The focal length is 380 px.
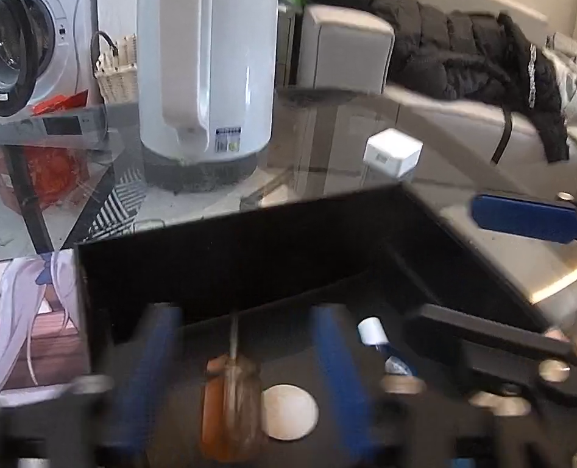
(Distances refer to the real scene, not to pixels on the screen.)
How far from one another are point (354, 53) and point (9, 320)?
824 mm

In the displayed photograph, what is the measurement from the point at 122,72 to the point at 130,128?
0.464m

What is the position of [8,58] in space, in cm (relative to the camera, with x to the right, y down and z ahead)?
(-91.3, -58.2, 88.0)

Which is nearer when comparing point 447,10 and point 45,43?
point 45,43

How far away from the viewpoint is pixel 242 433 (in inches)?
5.18

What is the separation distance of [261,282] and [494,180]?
35.0cm

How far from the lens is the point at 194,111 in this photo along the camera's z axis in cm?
26.3

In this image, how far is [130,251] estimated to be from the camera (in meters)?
0.148

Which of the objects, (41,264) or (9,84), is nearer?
(41,264)

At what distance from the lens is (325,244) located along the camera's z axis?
0.203 metres

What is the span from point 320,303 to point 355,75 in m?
0.736

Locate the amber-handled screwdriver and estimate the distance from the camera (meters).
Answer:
[232,405], 0.137 meters

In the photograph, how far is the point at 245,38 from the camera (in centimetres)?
29.6

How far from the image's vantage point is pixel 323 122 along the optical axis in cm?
45.9

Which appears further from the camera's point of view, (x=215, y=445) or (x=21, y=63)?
(x=21, y=63)

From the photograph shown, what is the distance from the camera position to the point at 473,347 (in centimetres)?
9.9

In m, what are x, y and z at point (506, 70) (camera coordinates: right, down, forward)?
(0.707, -0.498, 0.959)

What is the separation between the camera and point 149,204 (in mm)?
287
